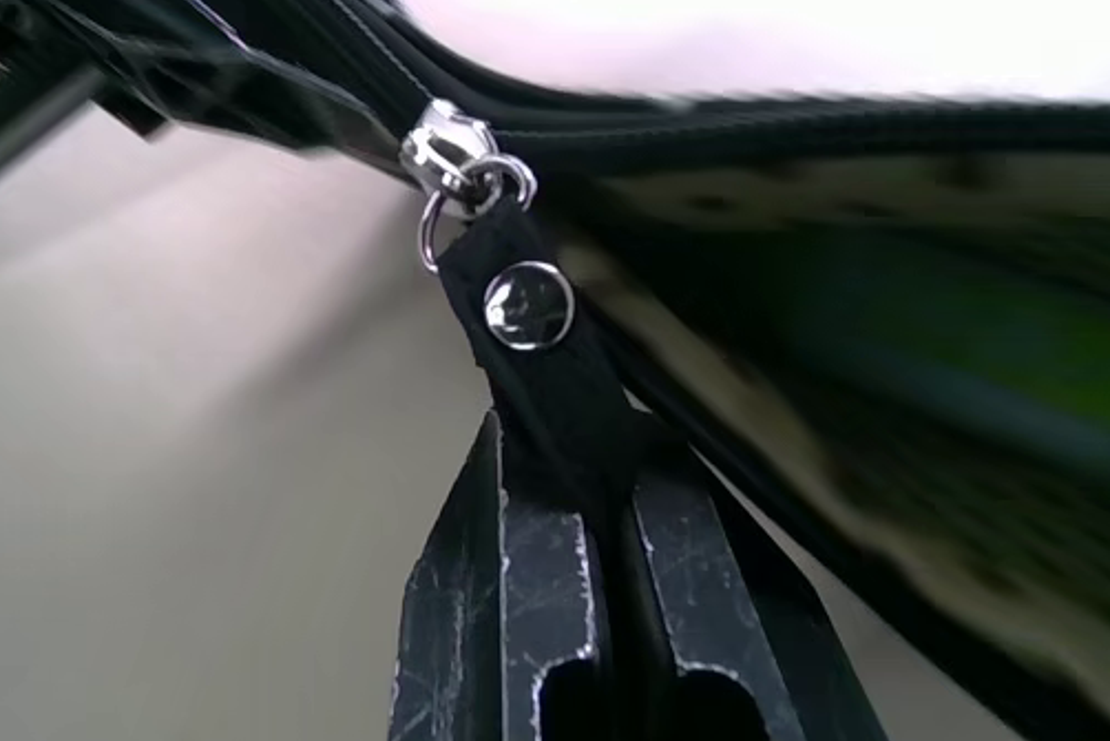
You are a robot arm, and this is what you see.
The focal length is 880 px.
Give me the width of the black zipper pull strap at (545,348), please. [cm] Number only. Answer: 1.0
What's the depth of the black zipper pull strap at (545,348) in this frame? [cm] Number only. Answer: 7.7
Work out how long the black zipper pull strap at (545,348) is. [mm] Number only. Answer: 30
